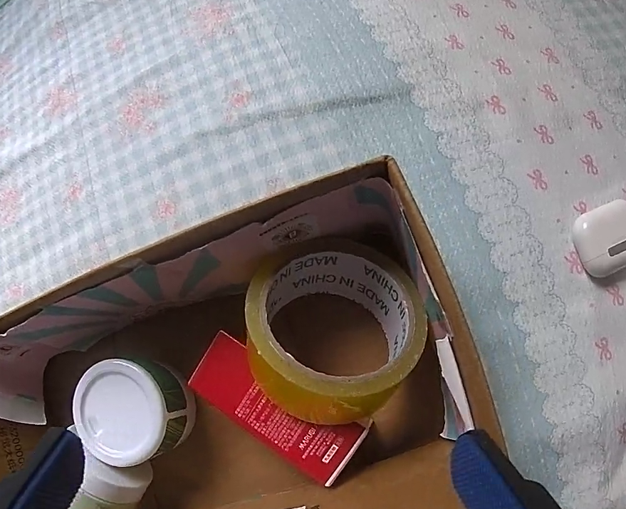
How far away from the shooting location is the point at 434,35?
303 mm

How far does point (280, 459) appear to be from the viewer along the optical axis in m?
0.257

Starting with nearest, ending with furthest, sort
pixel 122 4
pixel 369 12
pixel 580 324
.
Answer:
pixel 580 324 < pixel 369 12 < pixel 122 4

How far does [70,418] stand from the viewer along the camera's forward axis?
28.8 cm

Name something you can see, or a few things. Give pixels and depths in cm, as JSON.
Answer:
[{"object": "cardboard box", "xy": [427, 279], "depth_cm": 19.1}, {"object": "yellow tape roll", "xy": [335, 340], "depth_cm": 27.1}, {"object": "red box", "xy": [271, 428], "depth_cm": 23.2}, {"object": "white-lidded jar", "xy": [121, 411], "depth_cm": 23.6}, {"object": "white earbud case", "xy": [609, 247], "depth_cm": 23.8}]

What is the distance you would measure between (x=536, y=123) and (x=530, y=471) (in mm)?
236

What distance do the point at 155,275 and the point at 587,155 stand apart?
30.2cm

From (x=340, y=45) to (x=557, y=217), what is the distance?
0.203 meters

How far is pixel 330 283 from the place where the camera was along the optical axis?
10.48 inches

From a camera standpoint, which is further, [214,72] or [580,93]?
[214,72]

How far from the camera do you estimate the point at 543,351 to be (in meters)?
0.251

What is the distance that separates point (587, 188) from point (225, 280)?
0.841 feet

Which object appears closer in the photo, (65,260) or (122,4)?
(65,260)

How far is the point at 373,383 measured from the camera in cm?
19.7

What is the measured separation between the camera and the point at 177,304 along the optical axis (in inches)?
11.08

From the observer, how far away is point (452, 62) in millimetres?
297

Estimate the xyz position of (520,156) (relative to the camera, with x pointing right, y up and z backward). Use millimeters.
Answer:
(146, 71, -276)

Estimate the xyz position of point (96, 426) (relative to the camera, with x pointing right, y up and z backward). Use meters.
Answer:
(-0.137, -0.107, -0.236)
